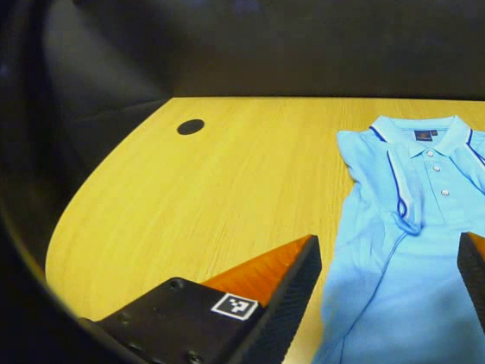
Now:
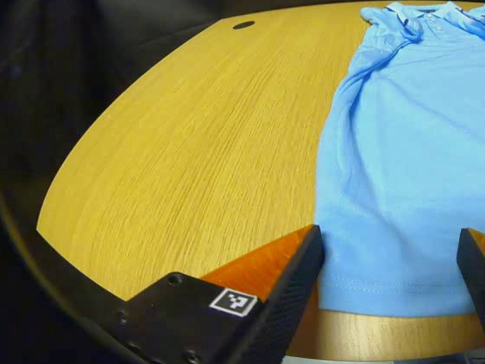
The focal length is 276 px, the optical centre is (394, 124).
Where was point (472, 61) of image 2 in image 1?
out of view
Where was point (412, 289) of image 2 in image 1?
out of view
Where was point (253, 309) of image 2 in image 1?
on the gripper
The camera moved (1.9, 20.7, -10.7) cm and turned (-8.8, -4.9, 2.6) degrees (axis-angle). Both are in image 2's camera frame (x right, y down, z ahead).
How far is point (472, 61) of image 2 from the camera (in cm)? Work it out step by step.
Match in image 1: out of view, so can't triangulate
Depth by eye ~ 32.7 cm
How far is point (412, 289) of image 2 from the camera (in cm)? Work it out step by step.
Match in image 1: out of view, so can't triangulate
Depth by eye ~ 12.1 cm
